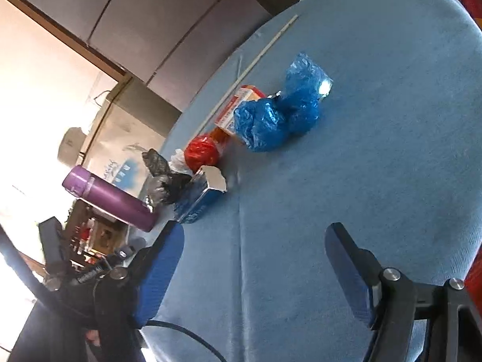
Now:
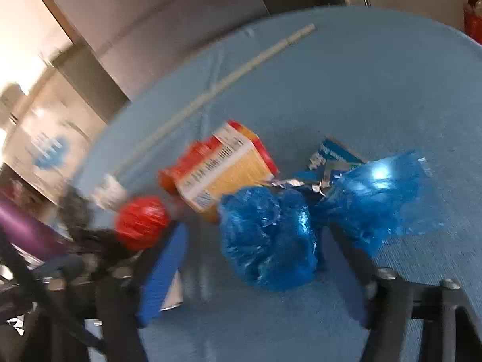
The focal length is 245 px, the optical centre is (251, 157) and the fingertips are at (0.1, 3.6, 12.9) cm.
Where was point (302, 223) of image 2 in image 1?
[267, 105]
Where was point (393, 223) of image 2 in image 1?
[315, 95]
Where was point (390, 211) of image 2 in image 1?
[315, 88]
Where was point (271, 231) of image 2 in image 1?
[252, 112]
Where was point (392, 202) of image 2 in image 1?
[314, 83]
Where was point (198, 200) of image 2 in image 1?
[229, 128]
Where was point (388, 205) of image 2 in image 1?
[313, 85]
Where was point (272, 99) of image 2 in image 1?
[272, 71]
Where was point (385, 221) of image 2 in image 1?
[314, 94]
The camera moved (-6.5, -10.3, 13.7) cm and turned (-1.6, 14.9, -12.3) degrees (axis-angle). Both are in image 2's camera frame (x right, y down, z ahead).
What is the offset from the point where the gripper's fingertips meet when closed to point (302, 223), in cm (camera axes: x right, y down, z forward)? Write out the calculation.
In image 1: (267, 105)
Lens distortion: small
Without the rotation = (267, 105) rotated by (1.6, -14.9, 12.3) degrees = (215, 95)
Parallax in y = 95 - 223 = -128 px
Pixels from centre = 95 - 157 = -62 px
Depth = (focal length · move down - pixels from centre · move ahead) / parallax = (245 · (-10.3) - (-62) · 13.7) / (-128) = (-2523.5 - (-849.4)) / (-128) = -1674.1 / (-128) = 13.1 cm
Right of the camera ≈ 2.9 cm
Down from the camera ≈ 3.6 cm
Offset = (right, down, depth) - fingertips = (2.9, 3.6, 13.1) - (0.1, 3.6, 12.9) = (2.8, 0.0, 0.2) cm
Between the fingers? maybe
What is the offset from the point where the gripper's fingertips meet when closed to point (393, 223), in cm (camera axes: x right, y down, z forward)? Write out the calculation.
In image 1: (315, 95)
Lens distortion: too large to triangulate
Depth ≈ 12.2 cm
Right of the camera ≈ 8.4 cm
Down from the camera ≈ 3.8 cm
Offset = (right, down, depth) - fingertips = (8.4, 3.8, 12.2) - (0.1, 3.6, 12.9) = (8.3, 0.2, -0.7) cm
Between the fingers? no
